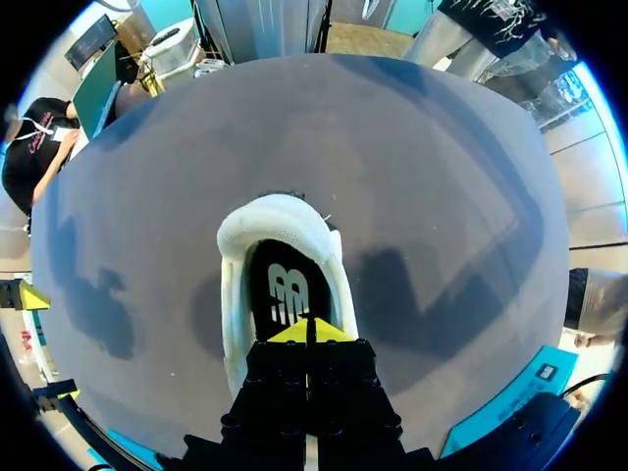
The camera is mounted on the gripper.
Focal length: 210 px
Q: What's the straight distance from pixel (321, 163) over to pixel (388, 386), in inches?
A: about 10.3 inches
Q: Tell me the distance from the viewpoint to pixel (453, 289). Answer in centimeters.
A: about 19.9 centimeters
